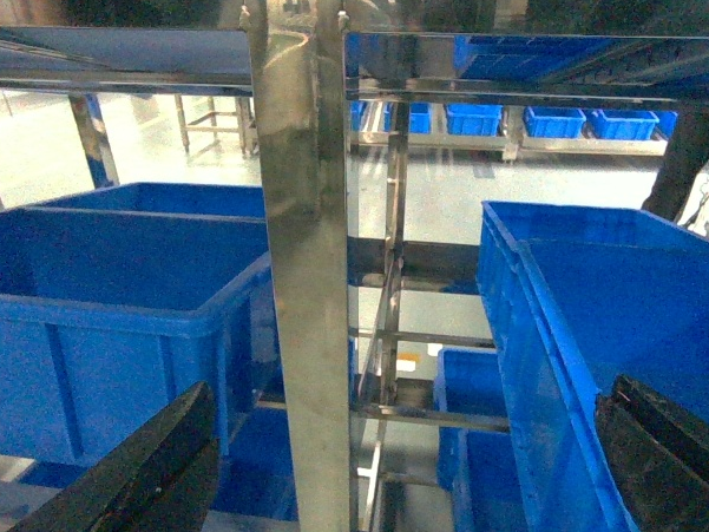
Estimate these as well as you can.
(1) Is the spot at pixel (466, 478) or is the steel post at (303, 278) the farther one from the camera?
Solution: spot at pixel (466, 478)
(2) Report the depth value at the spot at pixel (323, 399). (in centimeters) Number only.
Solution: 26.2
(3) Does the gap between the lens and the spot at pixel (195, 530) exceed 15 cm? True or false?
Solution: False
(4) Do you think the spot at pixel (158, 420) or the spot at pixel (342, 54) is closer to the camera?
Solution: spot at pixel (158, 420)
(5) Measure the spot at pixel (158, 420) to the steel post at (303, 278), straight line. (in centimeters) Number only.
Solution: 14.3
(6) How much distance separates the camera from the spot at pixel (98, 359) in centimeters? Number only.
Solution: 39.0
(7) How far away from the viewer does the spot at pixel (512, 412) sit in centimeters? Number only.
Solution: 51.0
